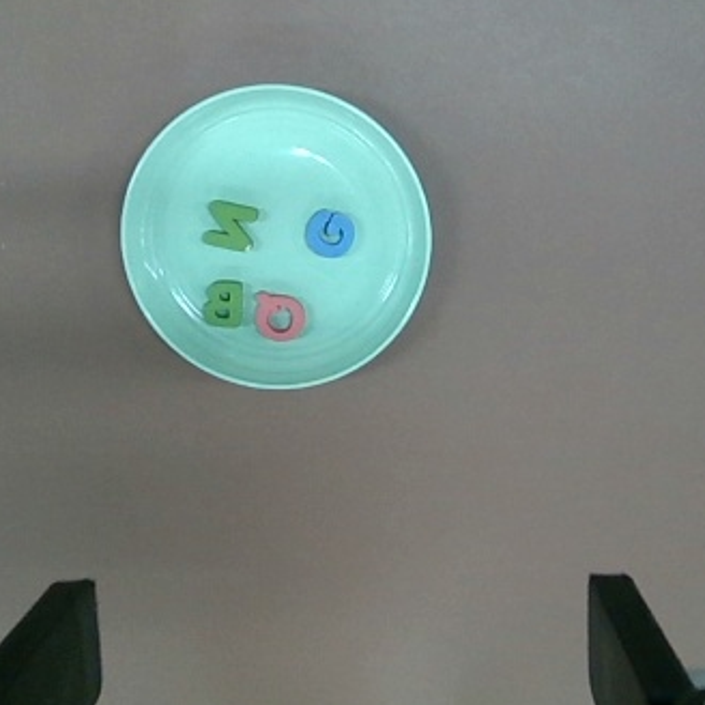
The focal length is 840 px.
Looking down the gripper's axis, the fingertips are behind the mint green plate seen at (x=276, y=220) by 397 mm.
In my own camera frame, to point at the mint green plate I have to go up.
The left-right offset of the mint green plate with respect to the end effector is 66 mm to the left.
